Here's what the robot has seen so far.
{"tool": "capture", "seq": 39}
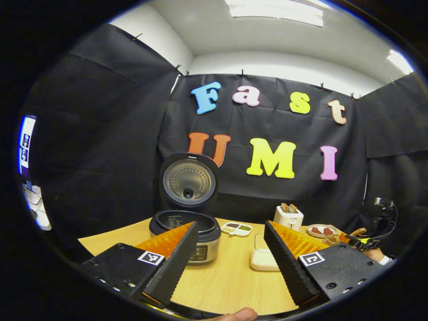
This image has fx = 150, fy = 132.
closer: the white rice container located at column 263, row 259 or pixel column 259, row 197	the white rice container located at column 263, row 259
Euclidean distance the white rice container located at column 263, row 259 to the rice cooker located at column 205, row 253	180 millimeters
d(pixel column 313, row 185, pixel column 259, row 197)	386 millimeters
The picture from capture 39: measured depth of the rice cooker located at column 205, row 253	305 millimeters
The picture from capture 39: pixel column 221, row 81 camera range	1134 millimeters
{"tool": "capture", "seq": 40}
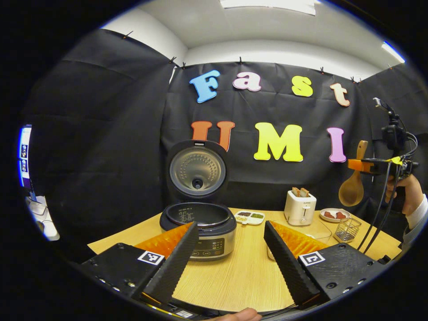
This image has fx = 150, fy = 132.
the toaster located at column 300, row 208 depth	503 millimeters
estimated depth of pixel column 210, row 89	1041 millimeters
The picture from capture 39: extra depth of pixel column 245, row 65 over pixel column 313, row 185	367 millimeters
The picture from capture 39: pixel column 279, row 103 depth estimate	941 millimeters
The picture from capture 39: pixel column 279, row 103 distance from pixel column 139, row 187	1292 millimeters
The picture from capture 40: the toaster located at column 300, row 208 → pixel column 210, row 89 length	1131 millimeters
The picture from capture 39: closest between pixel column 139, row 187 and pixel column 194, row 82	pixel column 139, row 187
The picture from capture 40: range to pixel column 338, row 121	693 millimeters
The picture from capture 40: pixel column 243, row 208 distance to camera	881 millimeters
